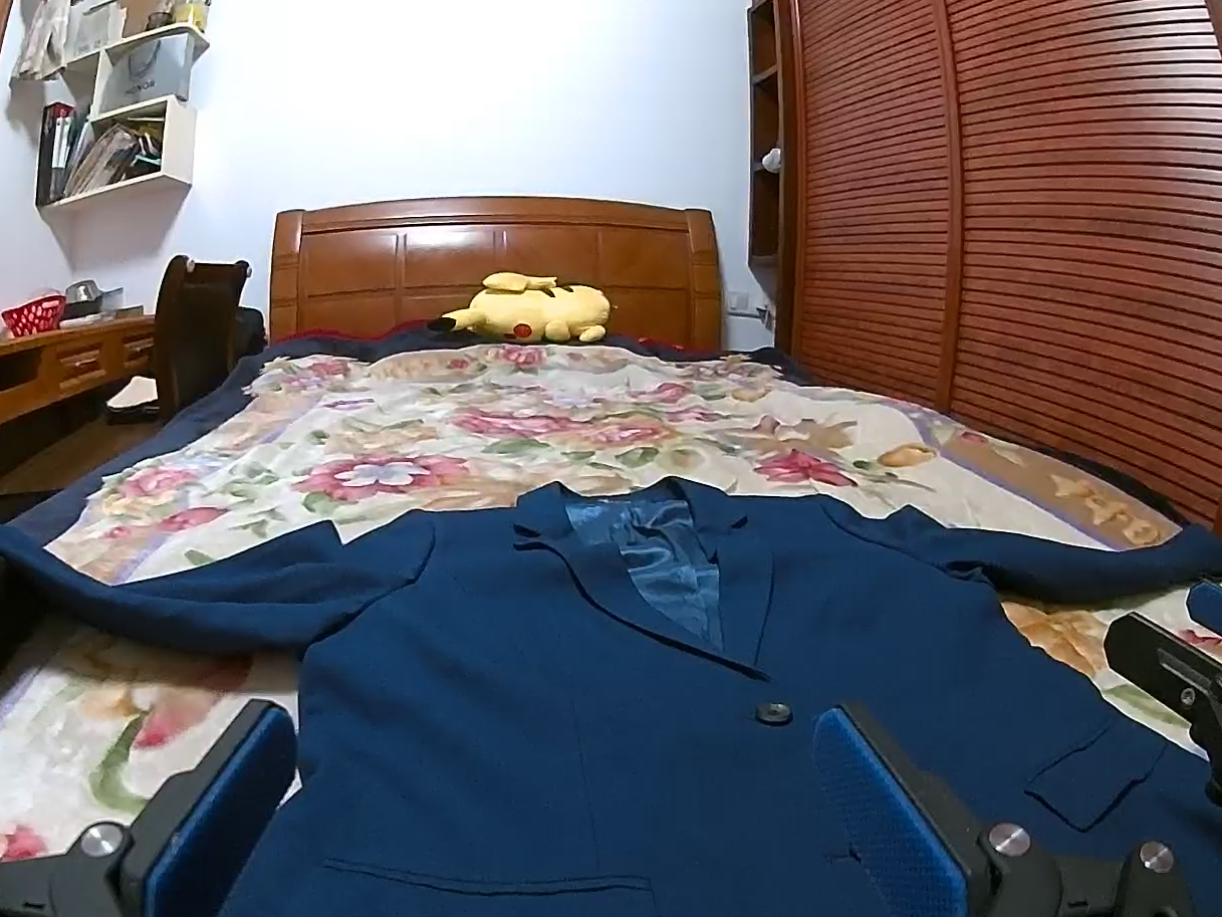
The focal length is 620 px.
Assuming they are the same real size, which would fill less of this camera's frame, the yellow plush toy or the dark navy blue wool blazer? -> The yellow plush toy
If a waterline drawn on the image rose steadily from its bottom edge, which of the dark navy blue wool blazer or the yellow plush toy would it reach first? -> The dark navy blue wool blazer
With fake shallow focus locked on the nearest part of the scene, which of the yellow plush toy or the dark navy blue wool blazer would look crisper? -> The dark navy blue wool blazer
